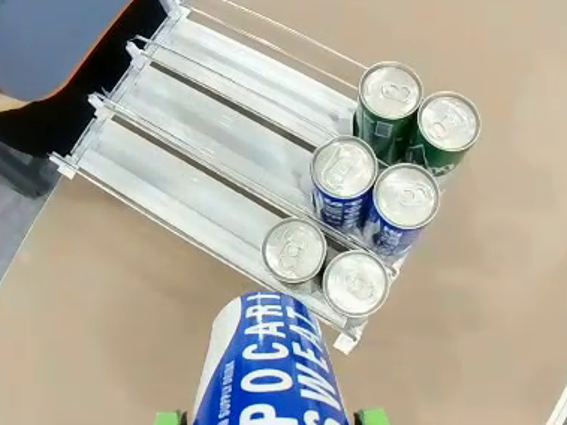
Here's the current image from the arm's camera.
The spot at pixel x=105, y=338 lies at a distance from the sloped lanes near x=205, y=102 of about 279 mm.
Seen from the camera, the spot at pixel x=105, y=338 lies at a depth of 541 mm.
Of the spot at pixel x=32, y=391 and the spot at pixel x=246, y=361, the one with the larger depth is the spot at pixel x=32, y=391.
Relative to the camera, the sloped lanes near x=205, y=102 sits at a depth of 585 mm.
